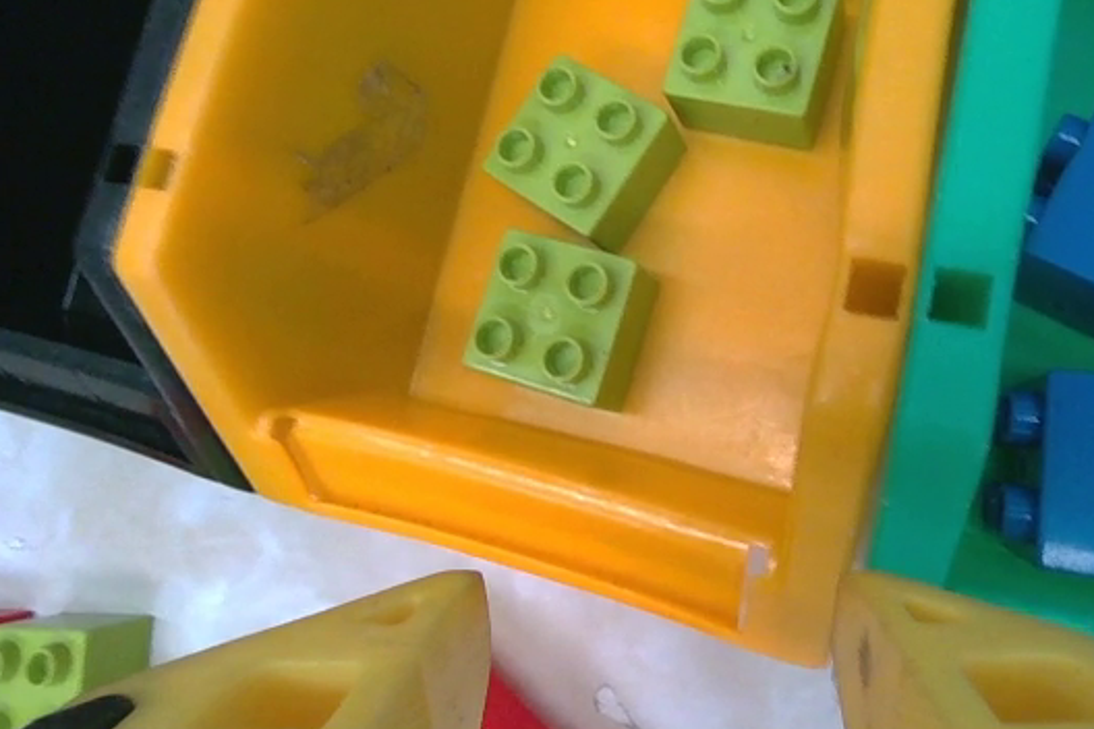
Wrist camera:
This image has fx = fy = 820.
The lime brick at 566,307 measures 4 cm across.
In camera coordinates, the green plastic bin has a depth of 10 cm.
